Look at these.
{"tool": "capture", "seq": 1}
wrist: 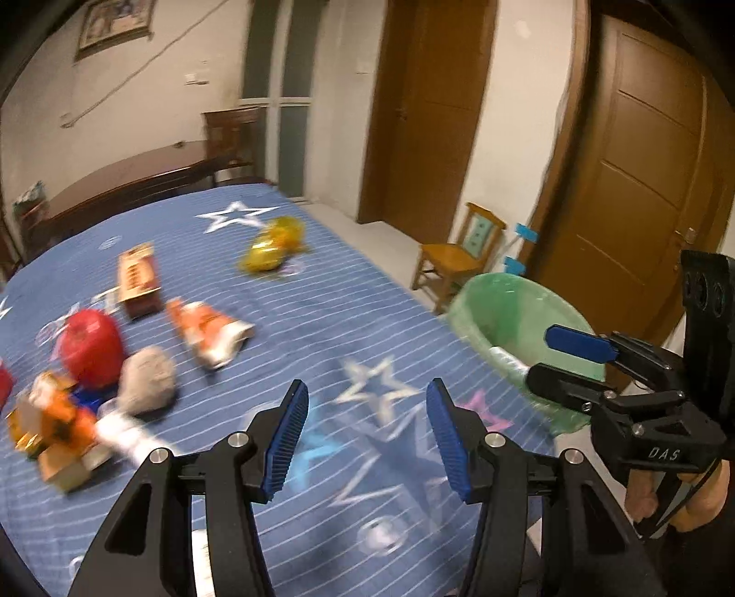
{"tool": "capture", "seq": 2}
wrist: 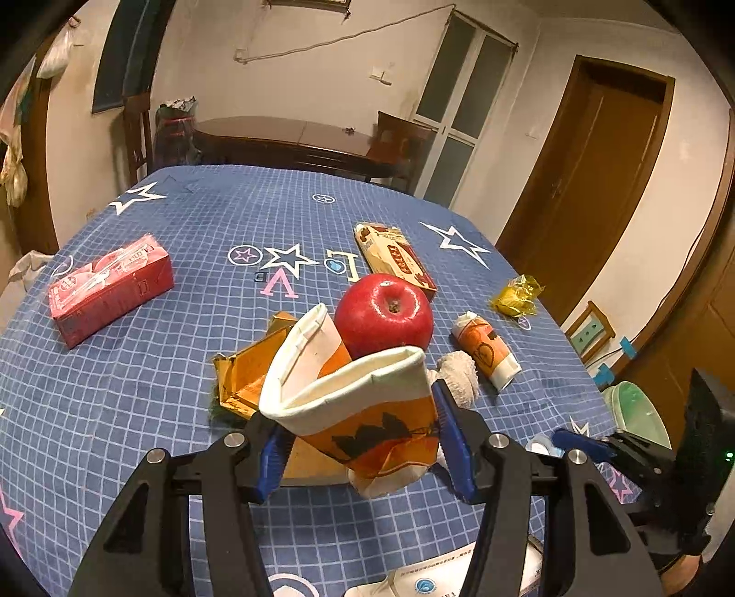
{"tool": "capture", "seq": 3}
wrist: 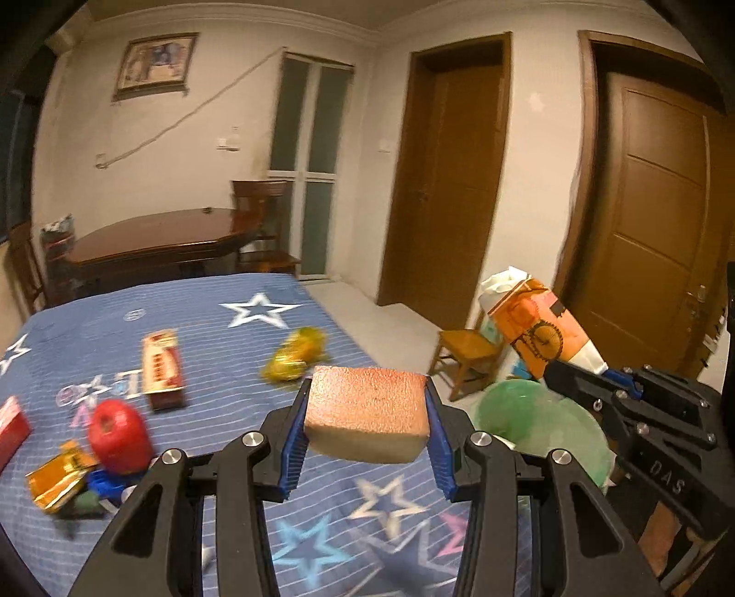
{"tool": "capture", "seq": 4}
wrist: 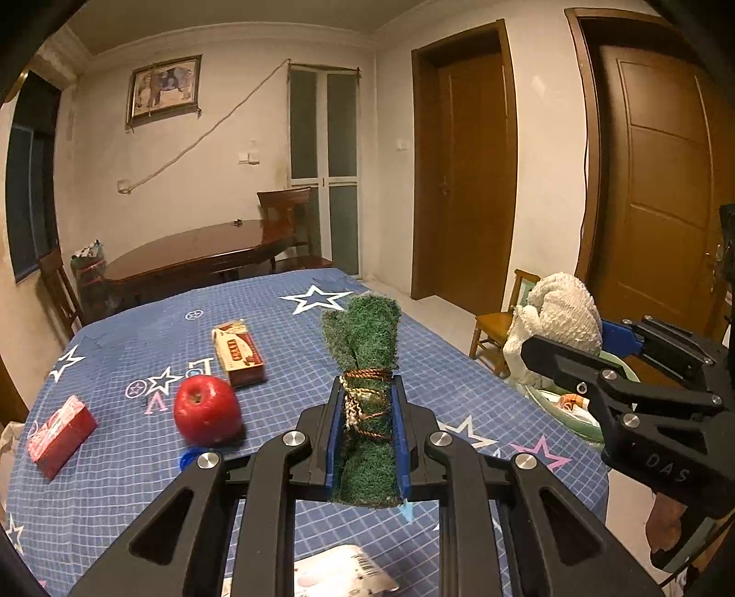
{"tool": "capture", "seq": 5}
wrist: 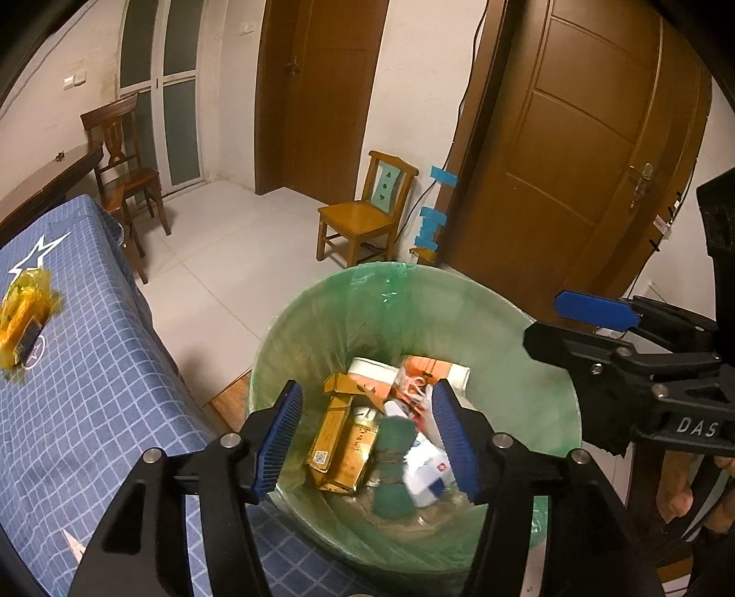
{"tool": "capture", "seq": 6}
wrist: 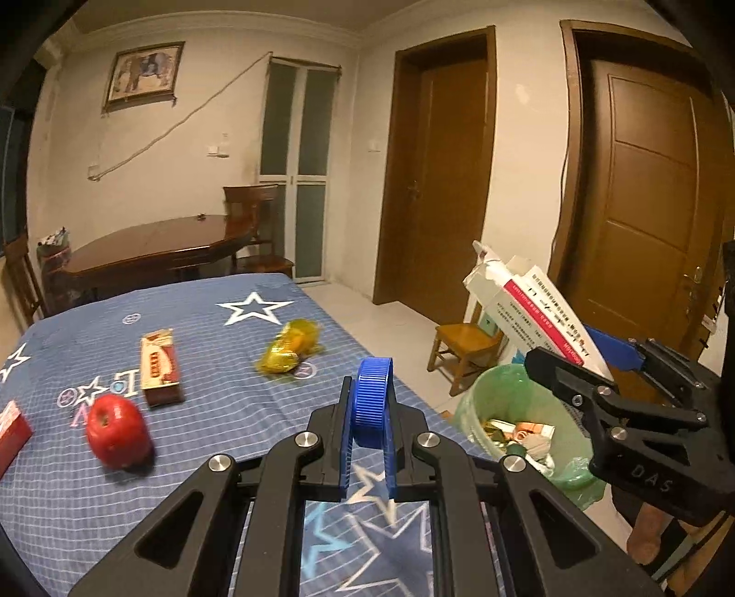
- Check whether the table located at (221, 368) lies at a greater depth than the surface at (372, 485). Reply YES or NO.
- YES.
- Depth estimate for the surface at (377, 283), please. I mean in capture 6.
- Roughly 230.2 centimeters.
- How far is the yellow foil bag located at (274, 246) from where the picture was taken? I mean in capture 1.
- Roughly 33.4 centimeters.
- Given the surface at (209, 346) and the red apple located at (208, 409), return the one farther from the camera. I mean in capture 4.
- The surface at (209, 346).
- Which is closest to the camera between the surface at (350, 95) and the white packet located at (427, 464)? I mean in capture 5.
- The white packet located at (427, 464).
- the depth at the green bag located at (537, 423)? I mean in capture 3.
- Roughly 41.1 centimeters.
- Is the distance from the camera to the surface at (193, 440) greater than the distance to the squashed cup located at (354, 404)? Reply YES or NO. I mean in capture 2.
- YES.
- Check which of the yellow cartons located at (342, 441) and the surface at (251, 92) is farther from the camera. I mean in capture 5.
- The surface at (251, 92).
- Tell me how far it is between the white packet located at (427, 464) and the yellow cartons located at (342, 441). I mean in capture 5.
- Roughly 7.1 centimeters.
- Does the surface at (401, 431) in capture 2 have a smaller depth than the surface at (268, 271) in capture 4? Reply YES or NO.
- YES.
